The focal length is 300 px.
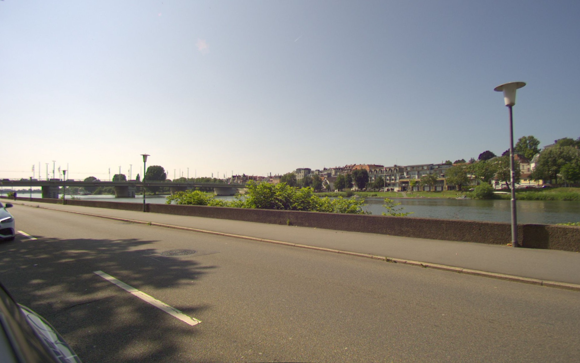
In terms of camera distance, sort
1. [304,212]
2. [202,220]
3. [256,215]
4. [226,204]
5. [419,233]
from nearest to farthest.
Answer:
[419,233] < [304,212] < [256,215] < [202,220] < [226,204]

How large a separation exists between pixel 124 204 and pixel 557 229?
82.8 ft

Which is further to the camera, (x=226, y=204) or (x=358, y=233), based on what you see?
(x=226, y=204)

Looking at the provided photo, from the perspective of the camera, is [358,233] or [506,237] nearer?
[506,237]

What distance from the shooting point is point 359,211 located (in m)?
12.1

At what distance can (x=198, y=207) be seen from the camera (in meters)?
16.8

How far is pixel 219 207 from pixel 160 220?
3.07 meters

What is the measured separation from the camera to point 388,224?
9554 mm

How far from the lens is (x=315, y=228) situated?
1140cm

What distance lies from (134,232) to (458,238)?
11054 millimetres

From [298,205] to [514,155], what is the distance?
800cm

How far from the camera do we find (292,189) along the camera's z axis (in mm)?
13982

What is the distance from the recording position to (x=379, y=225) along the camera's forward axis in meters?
9.76

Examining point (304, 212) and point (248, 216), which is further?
point (248, 216)

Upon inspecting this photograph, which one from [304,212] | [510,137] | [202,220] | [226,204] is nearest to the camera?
[510,137]

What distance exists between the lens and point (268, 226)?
12541 mm

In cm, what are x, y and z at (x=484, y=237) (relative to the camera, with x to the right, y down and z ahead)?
(515, 145, 783)

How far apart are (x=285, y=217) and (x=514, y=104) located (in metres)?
8.17

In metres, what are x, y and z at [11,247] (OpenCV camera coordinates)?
(-7.31, 1.74, 8.03)

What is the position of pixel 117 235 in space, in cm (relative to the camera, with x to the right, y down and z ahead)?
(-591, 187, 1065)

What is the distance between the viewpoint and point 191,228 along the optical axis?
12090 millimetres

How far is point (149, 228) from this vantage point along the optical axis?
1311 centimetres

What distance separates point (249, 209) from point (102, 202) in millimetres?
19420
